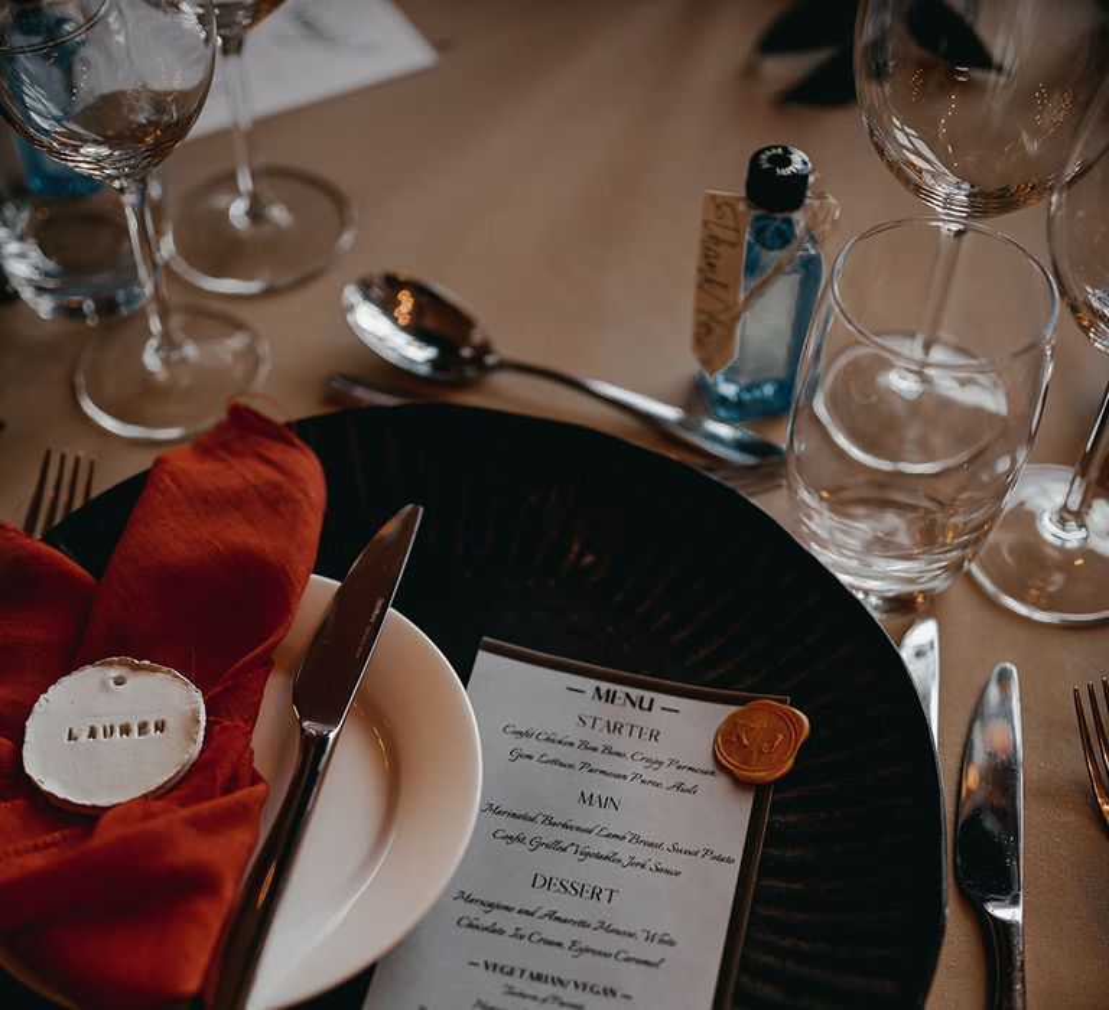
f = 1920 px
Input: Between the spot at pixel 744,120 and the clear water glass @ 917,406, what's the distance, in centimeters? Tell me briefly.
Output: Just about 19.8 centimetres.
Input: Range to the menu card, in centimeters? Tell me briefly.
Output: Looks like 54.0 centimetres.
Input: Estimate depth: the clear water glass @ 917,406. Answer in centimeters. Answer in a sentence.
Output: It's about 68.9 centimetres away.
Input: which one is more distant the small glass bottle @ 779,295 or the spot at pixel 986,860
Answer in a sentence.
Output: The small glass bottle @ 779,295 is farther.
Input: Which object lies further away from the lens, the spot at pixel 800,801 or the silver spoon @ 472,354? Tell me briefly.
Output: Farther: the silver spoon @ 472,354
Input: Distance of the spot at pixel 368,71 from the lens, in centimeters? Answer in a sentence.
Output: I'd estimate 85.3 centimetres.
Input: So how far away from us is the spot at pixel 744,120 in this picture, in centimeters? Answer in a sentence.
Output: It's about 83.0 centimetres away.
